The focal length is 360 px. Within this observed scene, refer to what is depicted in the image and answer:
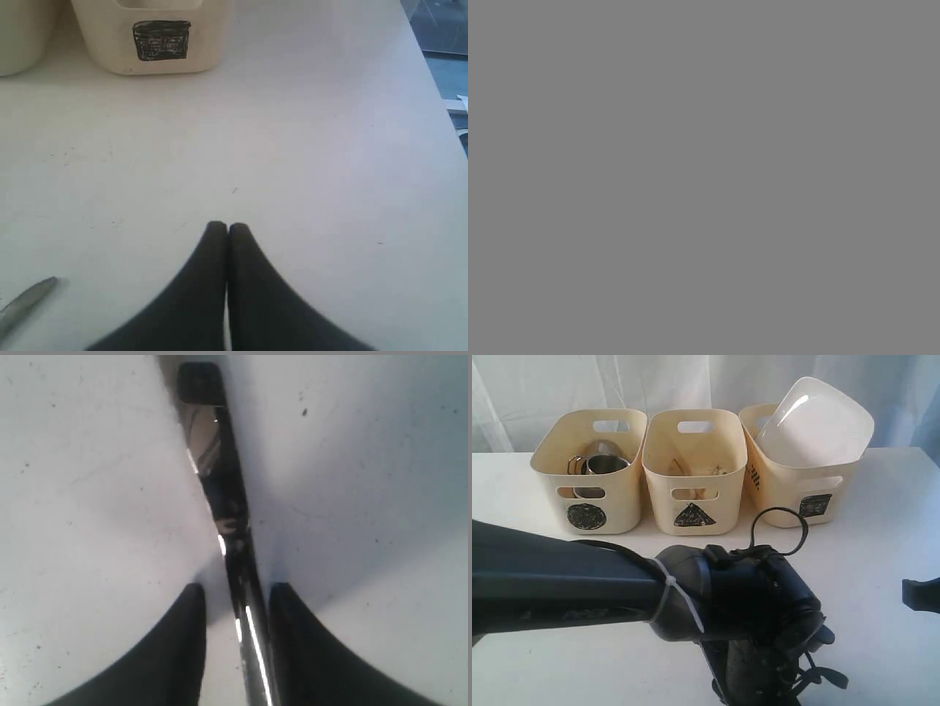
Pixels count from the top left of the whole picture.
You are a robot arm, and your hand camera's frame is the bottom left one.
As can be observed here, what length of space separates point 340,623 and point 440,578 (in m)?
0.034

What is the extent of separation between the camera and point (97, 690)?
63 mm

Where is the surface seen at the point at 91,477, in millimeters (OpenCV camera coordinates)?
(-42, -11, 107)

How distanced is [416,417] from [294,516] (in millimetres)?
42

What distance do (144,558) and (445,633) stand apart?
101mm

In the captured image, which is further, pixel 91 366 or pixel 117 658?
pixel 117 658

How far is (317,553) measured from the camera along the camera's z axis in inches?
4.42

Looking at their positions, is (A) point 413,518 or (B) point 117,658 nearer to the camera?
(A) point 413,518

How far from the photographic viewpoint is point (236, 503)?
10.7 centimetres

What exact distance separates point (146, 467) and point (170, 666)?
2.22 inches

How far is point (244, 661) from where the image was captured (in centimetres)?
12.6

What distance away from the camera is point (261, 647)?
0.405 ft

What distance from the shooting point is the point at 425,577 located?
4.46 inches

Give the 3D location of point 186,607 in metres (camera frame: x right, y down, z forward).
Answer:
(-0.013, 0.025, 0.098)

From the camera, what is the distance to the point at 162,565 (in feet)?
0.378

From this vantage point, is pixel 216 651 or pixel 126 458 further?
pixel 216 651

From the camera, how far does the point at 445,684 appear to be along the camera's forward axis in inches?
4.97
